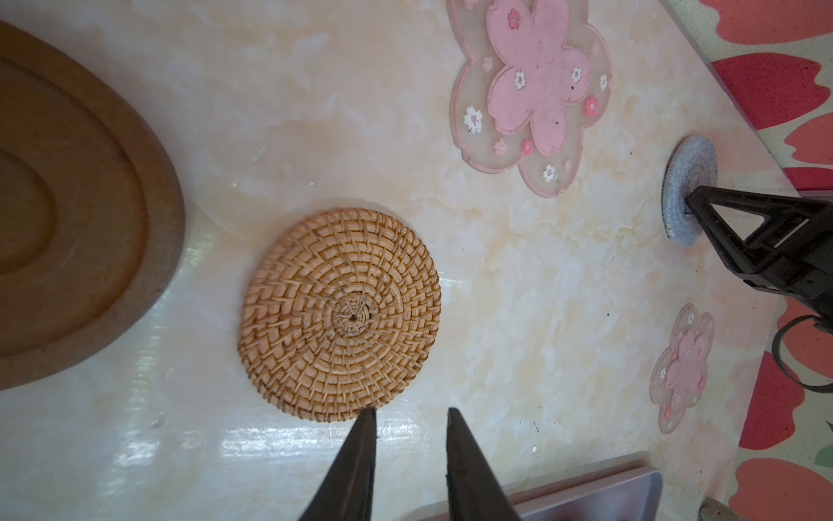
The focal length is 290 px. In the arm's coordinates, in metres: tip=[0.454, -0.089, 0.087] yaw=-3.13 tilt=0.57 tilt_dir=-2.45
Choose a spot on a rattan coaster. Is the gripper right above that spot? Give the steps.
Rattan coaster: pixel (342, 301)
Spot straight below the gripper: (348, 342)
Gap right in the image ~ -0.003 m
Gap up in the image ~ 0.022 m
Image right, in the arm's axes = (cos(yaw), sin(yaw)) = (cos(-3.13), sin(-3.13)) = (-1.000, -0.012)
Image up, in the arm's axes = (-sin(yaw), cos(yaw)) = (0.012, -1.000)
Move = gap right * image right + gap up * image up = -0.003 * (-1.000, -0.012) + 0.022 * (0.012, -1.000) = (0.003, -0.022) m
Goal = tip + move = (0.454, -0.089) + (0.003, -0.022) = (0.457, -0.111) m
Distance to move = sqrt(0.003**2 + (-0.022)**2) = 0.022 m
Lined up (within 0.02 m)? 0.022 >= 0.02, so no
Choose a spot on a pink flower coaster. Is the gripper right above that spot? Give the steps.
Pink flower coaster: pixel (678, 378)
Spot straight below the gripper: (348, 342)
Gap right in the image ~ 0.415 m
Gap up in the image ~ -0.124 m
Image right, in the arm's axes = (cos(yaw), sin(yaw)) = (cos(-3.13), sin(-3.13)) = (-1.000, -0.012)
Image up, in the arm's axes = (-sin(yaw), cos(yaw)) = (0.012, -1.000)
Move = gap right * image right + gap up * image up = 0.415 * (-1.000, -0.012) + (-0.124) * (0.012, -1.000) = (-0.416, 0.119) m
Goal = tip + move = (0.454, -0.089) + (-0.416, 0.119) = (0.038, 0.030) m
Distance to move = sqrt((-0.416)**2 + 0.119**2) = 0.433 m
Lined up (within 0.02 m)? 0.433 >= 0.02, so no
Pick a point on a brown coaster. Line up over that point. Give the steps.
Brown coaster: pixel (91, 198)
Spot straight below the gripper: (348, 342)
Gap right in the image ~ -0.091 m
Gap up in the image ~ 0.068 m
Image right, in the arm's axes = (cos(yaw), sin(yaw)) = (cos(-3.13), sin(-3.13)) = (-1.000, -0.012)
Image up, in the arm's axes = (-sin(yaw), cos(yaw)) = (0.012, -1.000)
Move = gap right * image right + gap up * image up = -0.091 * (-1.000, -0.012) + 0.068 * (0.012, -1.000) = (0.092, -0.067) m
Goal = tip + move = (0.454, -0.089) + (0.092, -0.067) = (0.546, -0.156) m
Distance to move = sqrt(0.092**2 + (-0.067)**2) = 0.114 m
Lined up before moving (within 0.02 m)? 0.114 >= 0.02, so no
